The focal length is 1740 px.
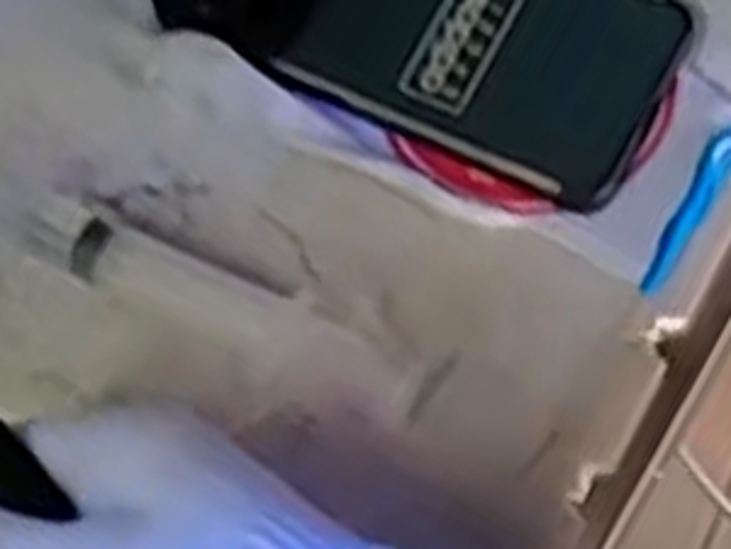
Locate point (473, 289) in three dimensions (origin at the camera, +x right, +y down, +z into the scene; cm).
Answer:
(3.4, 0.5, 53.7)

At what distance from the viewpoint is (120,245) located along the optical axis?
0.533 metres

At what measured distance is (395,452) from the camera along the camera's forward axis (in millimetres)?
508

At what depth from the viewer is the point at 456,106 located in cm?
55.3

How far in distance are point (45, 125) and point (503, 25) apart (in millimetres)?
152

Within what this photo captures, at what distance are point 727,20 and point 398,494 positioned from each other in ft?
0.624

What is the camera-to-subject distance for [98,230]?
1.749 ft

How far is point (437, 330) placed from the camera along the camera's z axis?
1.740 feet

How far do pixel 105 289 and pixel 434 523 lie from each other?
0.405 feet

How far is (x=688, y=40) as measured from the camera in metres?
0.562

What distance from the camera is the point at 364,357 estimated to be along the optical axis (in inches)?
20.42

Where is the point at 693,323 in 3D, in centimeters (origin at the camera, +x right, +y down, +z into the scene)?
(10.3, 1.5, 54.2)

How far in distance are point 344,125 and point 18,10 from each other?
122 mm

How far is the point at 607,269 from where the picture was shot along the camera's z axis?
540 millimetres

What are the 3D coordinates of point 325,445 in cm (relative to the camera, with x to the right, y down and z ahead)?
(-1.2, 5.0, 51.2)

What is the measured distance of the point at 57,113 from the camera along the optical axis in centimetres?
57.3

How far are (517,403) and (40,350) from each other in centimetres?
14.7

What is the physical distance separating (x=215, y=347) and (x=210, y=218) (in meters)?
0.053

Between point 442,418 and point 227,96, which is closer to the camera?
point 442,418
